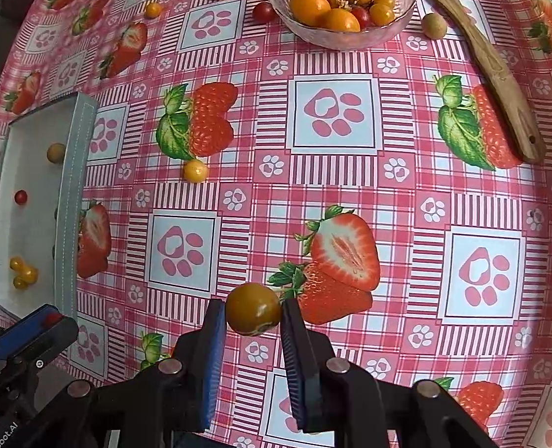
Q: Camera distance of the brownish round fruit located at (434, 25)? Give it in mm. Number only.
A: 193
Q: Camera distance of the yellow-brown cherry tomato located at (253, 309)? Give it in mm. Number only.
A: 108
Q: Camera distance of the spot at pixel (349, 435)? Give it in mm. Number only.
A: 50
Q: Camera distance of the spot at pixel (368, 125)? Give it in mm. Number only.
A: 223
